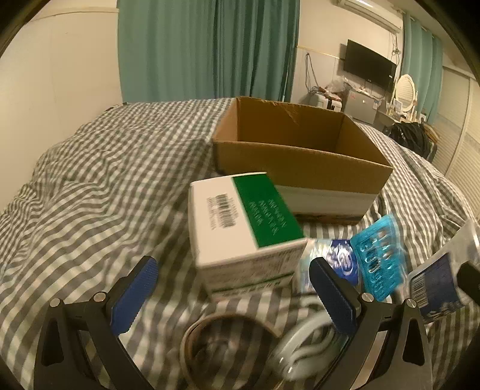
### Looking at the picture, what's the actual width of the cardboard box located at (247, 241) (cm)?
7.7cm.

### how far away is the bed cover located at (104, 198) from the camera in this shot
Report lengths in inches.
10.2in.

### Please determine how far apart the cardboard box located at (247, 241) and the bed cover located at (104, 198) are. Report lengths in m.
0.270m.

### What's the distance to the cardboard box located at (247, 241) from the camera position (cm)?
11.9cm.

